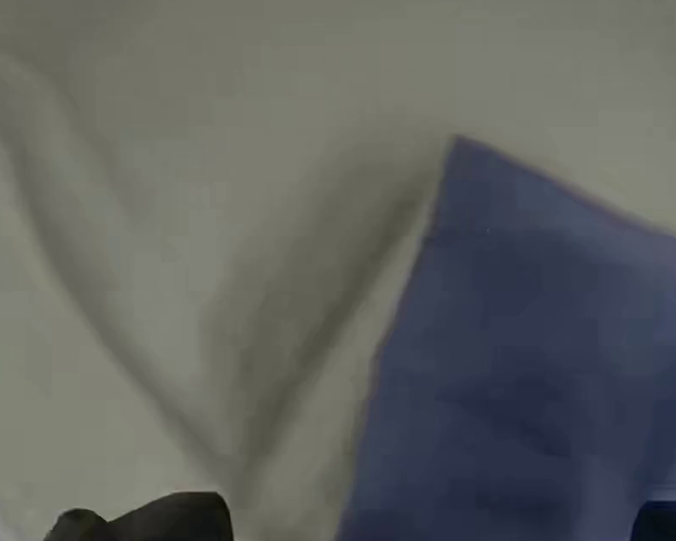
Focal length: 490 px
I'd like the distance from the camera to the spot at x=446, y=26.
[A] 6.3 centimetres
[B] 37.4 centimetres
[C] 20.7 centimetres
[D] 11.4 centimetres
C

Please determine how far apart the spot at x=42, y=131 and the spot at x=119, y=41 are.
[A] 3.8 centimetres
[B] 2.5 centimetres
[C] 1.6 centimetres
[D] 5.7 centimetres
D

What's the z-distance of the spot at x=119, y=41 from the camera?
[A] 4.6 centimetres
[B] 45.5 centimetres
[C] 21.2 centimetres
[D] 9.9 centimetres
C

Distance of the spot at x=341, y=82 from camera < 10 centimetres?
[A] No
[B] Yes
A

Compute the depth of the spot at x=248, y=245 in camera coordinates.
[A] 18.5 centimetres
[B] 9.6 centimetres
A

